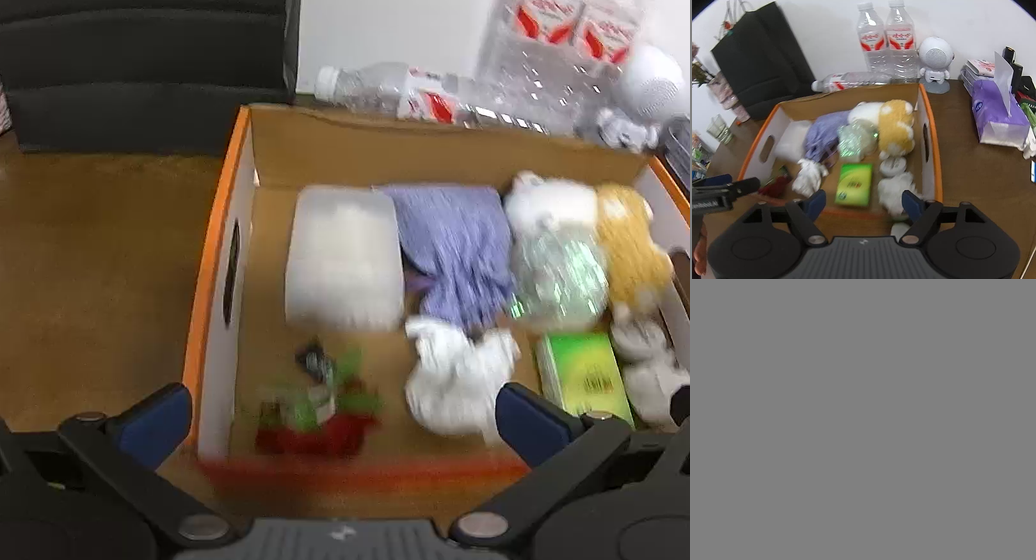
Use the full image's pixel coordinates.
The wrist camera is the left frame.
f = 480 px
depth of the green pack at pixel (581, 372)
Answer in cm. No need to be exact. Roughly 25 cm.
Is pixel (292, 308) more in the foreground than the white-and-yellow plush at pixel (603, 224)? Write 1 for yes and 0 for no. 1
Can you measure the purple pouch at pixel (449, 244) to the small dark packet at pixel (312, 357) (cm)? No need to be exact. roughly 10 cm
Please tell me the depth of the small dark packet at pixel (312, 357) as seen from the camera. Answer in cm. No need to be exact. Close to 26 cm.
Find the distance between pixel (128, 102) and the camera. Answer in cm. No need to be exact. Roughly 33 cm from the viewpoint.
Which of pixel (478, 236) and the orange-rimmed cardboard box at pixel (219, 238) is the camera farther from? The more distant is pixel (478, 236).
